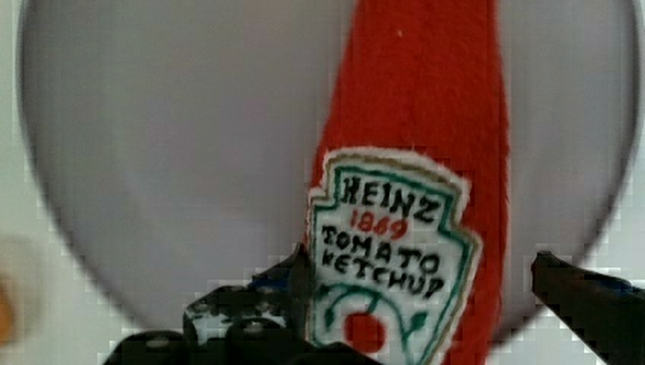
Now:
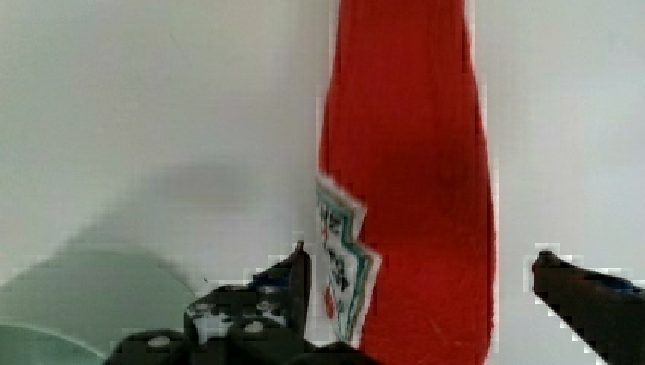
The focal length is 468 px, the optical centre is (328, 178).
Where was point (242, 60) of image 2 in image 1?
out of view
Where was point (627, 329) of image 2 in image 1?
on the gripper
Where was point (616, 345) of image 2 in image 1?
on the gripper
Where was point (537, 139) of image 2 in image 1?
out of view
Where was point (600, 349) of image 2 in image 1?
on the gripper
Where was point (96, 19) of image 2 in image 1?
out of view
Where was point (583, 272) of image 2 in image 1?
on the gripper
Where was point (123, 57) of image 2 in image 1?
out of view
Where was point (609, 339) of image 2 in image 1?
on the gripper
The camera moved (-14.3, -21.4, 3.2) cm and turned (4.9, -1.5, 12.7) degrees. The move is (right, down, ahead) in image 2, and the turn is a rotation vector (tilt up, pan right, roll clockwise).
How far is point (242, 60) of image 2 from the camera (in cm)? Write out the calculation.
Same point in image 1: out of view, so can't triangulate
Depth by eye ≈ 20.2 cm
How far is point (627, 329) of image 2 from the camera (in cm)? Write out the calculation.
Same point in image 1: it moves with the camera, so can't triangulate
Depth by eye ≈ 12.0 cm
